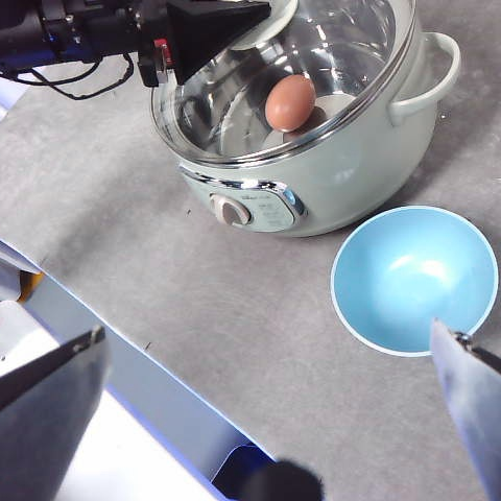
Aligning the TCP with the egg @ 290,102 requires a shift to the right.
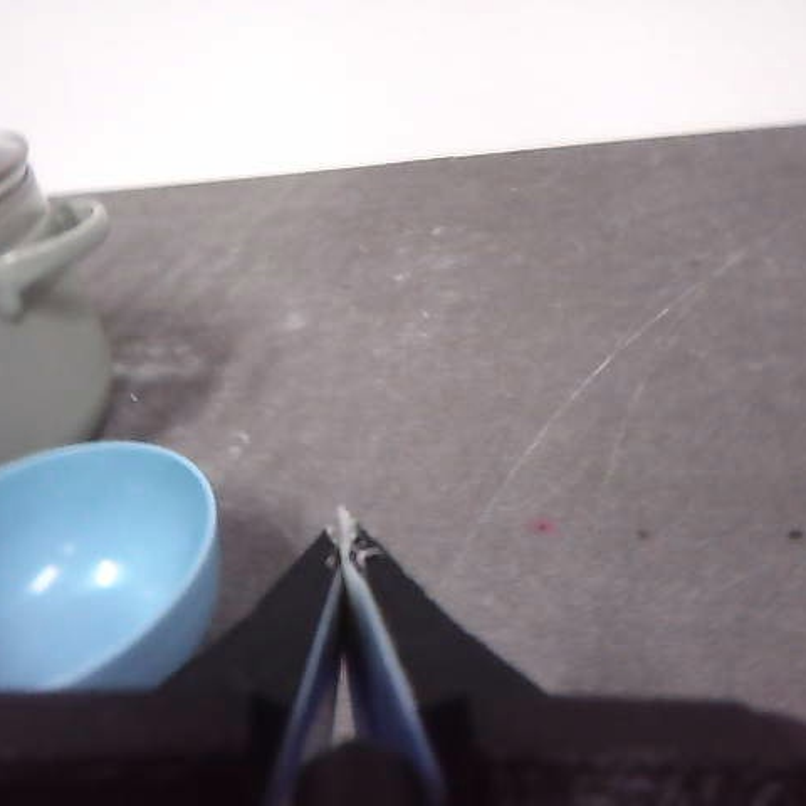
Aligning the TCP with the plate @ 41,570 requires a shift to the left.
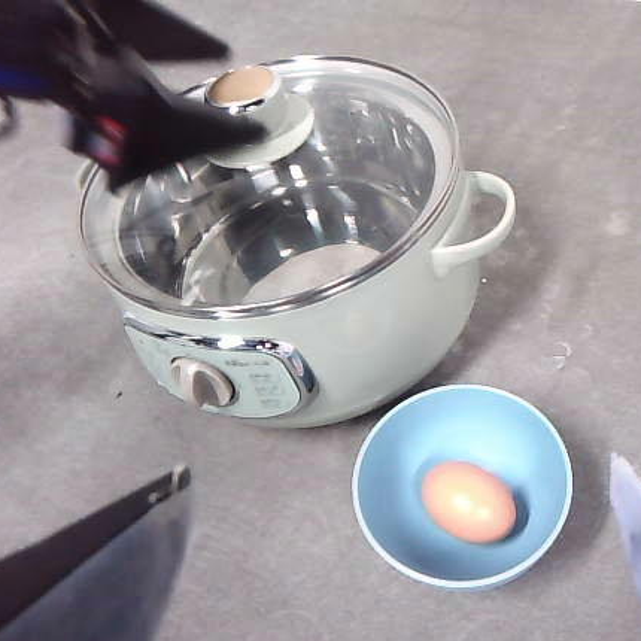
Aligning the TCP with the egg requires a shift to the right.
